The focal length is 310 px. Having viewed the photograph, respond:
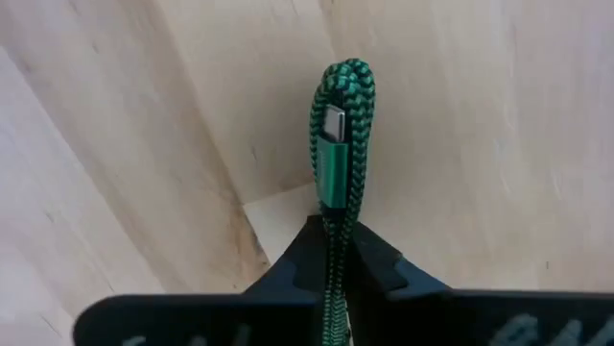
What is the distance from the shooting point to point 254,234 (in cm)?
10.6

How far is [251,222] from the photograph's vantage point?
104 millimetres

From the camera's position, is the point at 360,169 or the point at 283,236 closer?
the point at 360,169

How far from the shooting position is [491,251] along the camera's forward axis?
0.347 ft

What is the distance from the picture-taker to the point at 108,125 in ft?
0.306

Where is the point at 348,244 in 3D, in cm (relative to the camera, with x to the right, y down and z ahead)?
(1.2, 1.9, 8.5)

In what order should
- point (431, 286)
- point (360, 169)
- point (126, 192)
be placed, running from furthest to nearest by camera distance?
point (126, 192)
point (360, 169)
point (431, 286)

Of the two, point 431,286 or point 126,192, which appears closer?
point 431,286

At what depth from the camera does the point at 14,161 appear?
9.8 centimetres

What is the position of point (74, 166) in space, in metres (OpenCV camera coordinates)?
(-0.074, -0.003, 0.098)

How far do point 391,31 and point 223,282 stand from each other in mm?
99

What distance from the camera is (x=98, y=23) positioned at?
0.084 metres

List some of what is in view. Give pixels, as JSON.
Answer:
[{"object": "green cable", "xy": [338, 144]}]

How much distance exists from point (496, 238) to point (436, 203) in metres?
0.026

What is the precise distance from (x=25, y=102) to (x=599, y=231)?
7.35 inches

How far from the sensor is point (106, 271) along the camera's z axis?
0.112 meters

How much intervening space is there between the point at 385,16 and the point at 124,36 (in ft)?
0.234

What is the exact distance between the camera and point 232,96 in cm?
9.0
